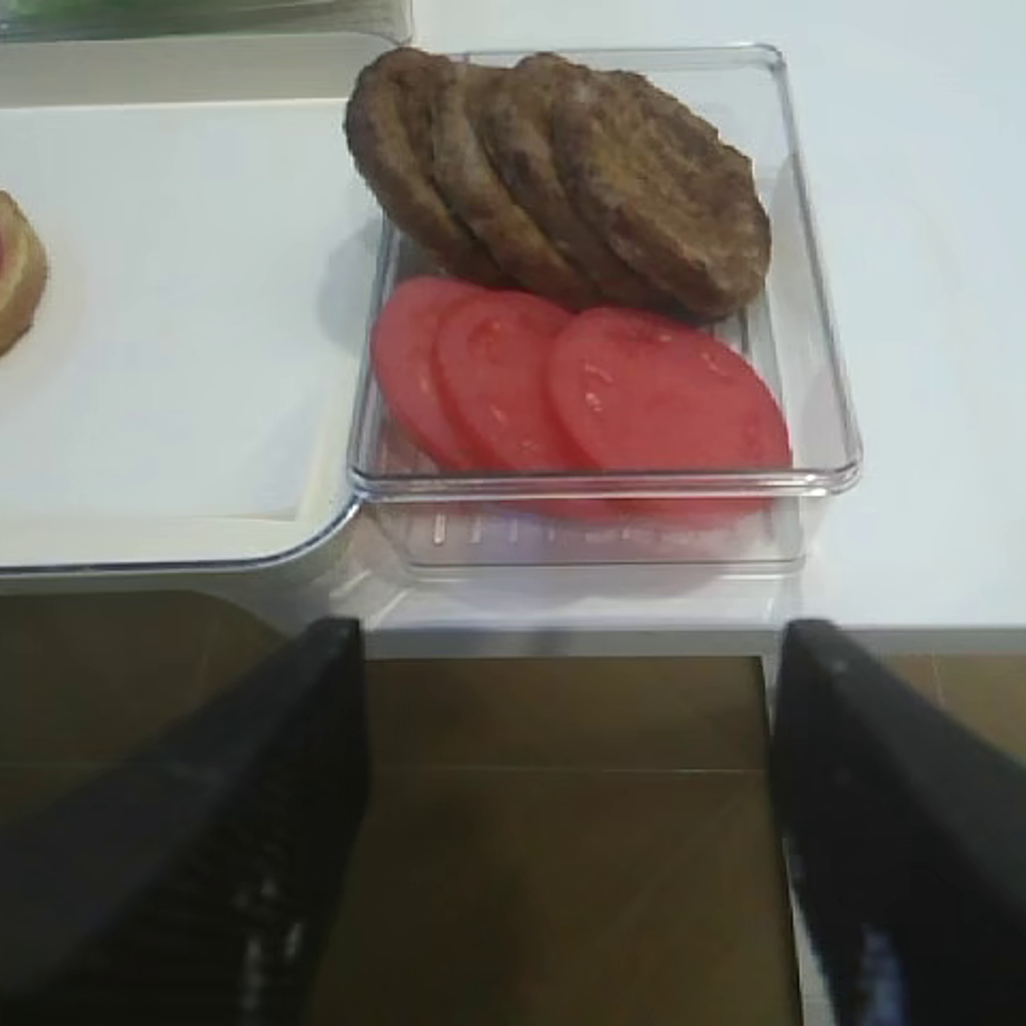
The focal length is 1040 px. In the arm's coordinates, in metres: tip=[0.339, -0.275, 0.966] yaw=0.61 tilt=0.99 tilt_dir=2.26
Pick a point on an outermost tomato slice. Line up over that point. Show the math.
Outermost tomato slice: at (420, 304)
Spot straight below the gripper: (639, 949)
Error right in the image: about -0.054 m
Error up in the image: about 0.160 m
Image right, in the arm's axes = (cos(yaw), sin(yaw)) = (cos(0.61), sin(0.61)) = (0.820, 0.573)
Image up, in the arm's axes = (-sin(yaw), cos(yaw)) = (-0.573, 0.820)
Move = error right * image right + error up * image up = -0.054 * (0.820, 0.573) + 0.160 * (-0.573, 0.820) = (-0.136, 0.100) m
Goal = tip + move = (0.339, -0.275) + (-0.136, 0.100) = (0.203, -0.175) m
Length of the move = sqrt((-0.136)^2 + 0.100^2) = 0.169 m
Lined up to begin with (within 0.02 m)? 0.169 >= 0.02, so no
